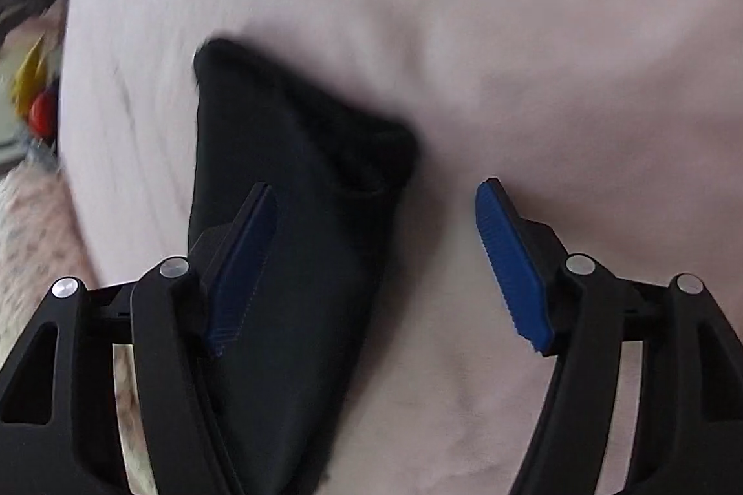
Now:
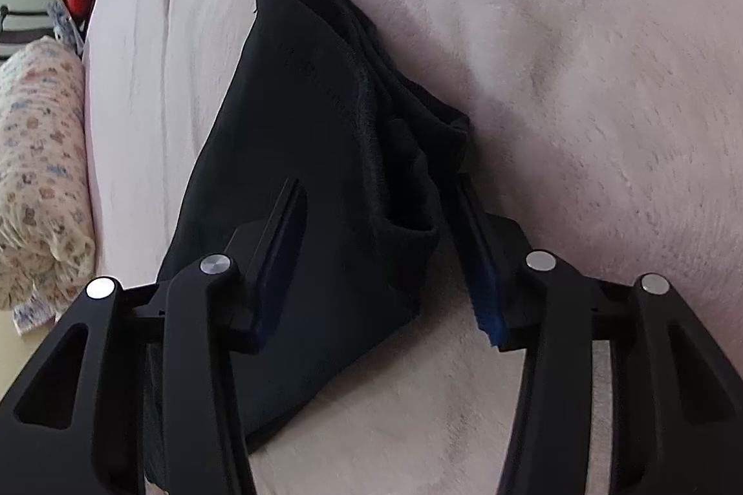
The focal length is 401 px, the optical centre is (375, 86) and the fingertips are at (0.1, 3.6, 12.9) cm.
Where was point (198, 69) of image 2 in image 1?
[169, 150]
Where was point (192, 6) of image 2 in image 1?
[148, 97]
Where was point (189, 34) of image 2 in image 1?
[152, 122]
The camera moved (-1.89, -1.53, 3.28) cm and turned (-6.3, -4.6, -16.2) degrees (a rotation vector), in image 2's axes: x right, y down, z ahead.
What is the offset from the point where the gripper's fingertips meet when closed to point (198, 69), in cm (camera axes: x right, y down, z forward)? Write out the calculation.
Match in image 1: (169, 150)
Lens distortion: too large to triangulate
Depth by eye ~ 28.7 cm
Right of the camera ~ -13.6 cm
Down from the camera ~ -1.3 cm
From the fingertips = (right, down, depth) - fingertips = (-13.6, -1.3, 28.7) - (0.1, 3.6, 12.9) = (-13.7, -4.9, 15.8) cm
Between the fingers? no
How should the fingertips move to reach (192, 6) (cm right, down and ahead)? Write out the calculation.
Match in image 1: (148, 97)
Lens distortion: too large to triangulate
Depth by eye ~ 31.7 cm
Right of the camera ~ -15.9 cm
Down from the camera ~ -7.0 cm
From the fingertips = (right, down, depth) - fingertips = (-15.9, -7.0, 31.7) - (0.1, 3.6, 12.9) = (-16.0, -10.6, 18.8) cm
Between the fingers? no
